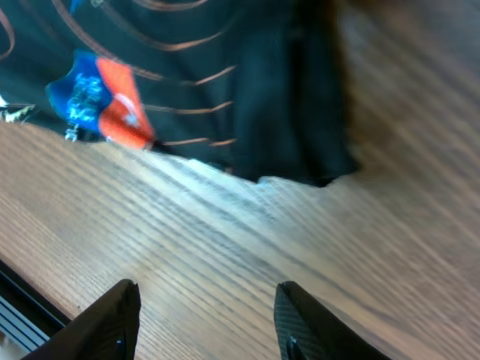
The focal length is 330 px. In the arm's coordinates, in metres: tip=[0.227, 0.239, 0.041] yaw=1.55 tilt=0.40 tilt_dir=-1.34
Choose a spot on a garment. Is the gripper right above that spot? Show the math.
Garment: at (201, 81)
Spot straight below the gripper: (253, 205)
Error right in the picture ≈ -0.015 m
Error up in the picture ≈ 0.054 m
Picture right, in the arm's axes = (cos(yaw), sin(yaw)) = (cos(1.55), sin(1.55)) = (0.021, 1.000)
Picture up, in the arm's axes = (-sin(yaw), cos(yaw)) = (-1.000, 0.021)
Move = error right × picture right + error up × picture up = -0.015 × (0.021, 1.000) + 0.054 × (-1.000, 0.021) = (-0.054, -0.014) m
Target = tip + move = (0.227, 0.239) + (-0.054, -0.014) = (0.173, 0.225) m
Distance to move = √((-0.054)² + (-0.014)²) = 0.056 m
Lined up (within 0.02 m)? 0.056 ≥ 0.02, so no
